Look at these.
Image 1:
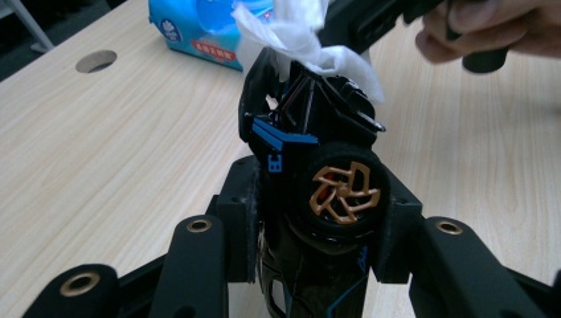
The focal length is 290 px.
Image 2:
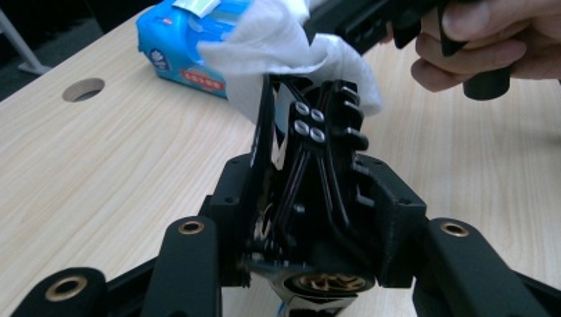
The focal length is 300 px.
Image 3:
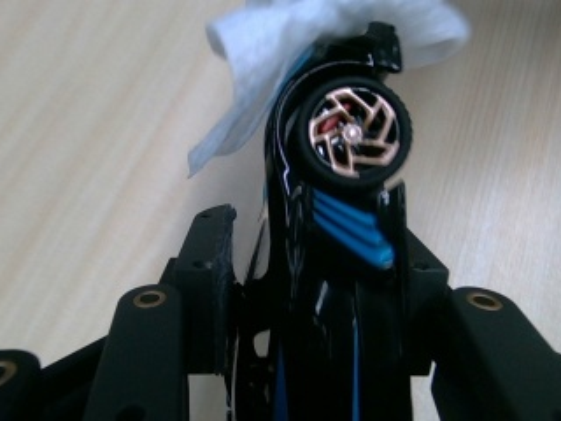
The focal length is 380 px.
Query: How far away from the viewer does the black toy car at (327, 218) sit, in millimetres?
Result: 79
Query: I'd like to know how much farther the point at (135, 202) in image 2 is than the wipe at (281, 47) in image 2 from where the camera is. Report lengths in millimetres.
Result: 164
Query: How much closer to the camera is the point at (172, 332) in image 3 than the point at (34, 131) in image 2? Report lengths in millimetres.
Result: 259
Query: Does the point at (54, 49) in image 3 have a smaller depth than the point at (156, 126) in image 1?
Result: Yep
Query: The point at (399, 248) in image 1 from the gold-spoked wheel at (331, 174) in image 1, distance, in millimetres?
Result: 26
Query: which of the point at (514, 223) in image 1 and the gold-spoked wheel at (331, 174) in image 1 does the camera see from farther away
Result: point at (514, 223) in image 1
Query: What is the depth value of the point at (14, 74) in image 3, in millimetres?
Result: 213
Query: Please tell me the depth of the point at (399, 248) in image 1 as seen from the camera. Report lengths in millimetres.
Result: 75
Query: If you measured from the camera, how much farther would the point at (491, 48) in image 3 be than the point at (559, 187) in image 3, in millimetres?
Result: 26
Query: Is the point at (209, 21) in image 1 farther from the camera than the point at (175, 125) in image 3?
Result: Yep
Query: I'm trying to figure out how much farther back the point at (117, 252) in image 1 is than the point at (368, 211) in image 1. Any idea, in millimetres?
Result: 124
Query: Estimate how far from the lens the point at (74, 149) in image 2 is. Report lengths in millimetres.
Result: 295
